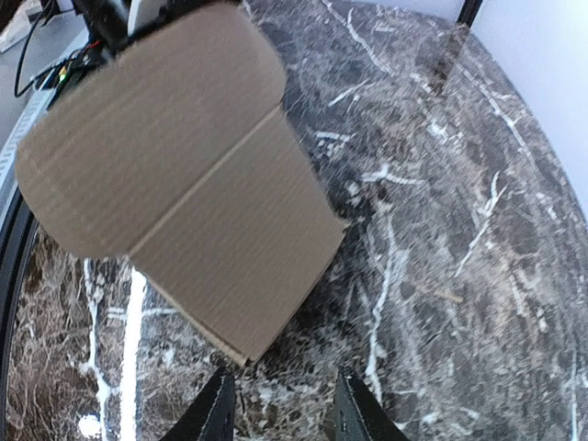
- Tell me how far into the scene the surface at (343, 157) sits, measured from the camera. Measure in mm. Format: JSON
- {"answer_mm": 323}
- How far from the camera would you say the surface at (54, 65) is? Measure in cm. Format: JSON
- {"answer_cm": 39.3}
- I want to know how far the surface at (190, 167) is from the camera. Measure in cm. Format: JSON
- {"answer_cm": 12.8}
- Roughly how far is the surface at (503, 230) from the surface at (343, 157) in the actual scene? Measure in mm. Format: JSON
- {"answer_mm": 201}
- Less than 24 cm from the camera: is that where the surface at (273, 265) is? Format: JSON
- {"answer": true}
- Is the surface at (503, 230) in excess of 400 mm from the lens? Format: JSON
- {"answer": false}
